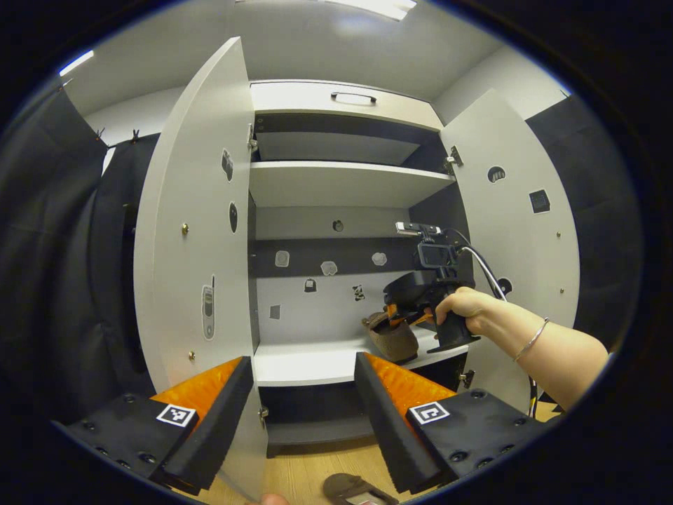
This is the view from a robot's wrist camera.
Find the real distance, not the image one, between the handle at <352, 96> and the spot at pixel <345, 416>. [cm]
96.4cm.
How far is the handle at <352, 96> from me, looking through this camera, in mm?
452mm.
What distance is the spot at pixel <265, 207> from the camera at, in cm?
62.5cm.
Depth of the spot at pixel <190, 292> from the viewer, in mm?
128mm.
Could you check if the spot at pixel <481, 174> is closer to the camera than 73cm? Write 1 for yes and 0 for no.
1
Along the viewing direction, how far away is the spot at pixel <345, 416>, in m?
0.457m.
